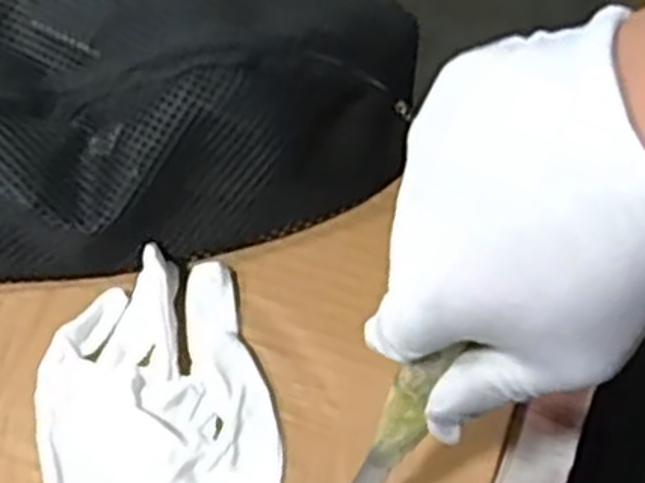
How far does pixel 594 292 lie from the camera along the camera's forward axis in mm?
258

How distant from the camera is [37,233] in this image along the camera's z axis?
0.423 meters

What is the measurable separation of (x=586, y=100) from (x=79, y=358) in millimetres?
251

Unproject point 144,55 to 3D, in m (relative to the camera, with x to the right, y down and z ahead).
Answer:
(-0.074, -0.077, 0.412)

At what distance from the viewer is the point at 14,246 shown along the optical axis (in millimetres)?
429

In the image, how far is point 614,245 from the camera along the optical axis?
0.252m

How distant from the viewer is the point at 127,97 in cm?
41.4

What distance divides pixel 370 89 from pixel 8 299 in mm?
186

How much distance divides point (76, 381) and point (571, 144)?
0.245 meters

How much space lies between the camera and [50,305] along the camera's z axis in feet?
1.448

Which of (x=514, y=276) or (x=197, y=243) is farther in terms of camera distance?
(x=197, y=243)

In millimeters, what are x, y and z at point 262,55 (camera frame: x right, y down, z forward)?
(-24, -75, 401)

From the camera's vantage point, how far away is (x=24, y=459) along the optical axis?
0.411 meters

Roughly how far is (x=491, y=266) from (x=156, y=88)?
0.661ft

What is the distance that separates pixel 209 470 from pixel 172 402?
3.4 centimetres

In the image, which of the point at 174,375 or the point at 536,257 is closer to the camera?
the point at 536,257

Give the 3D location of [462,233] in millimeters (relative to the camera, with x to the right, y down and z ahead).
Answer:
(38, -2, 264)

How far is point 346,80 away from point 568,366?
180 mm

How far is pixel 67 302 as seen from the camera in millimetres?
442

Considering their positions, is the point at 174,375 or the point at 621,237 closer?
the point at 621,237

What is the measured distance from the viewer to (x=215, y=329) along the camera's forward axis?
425 millimetres
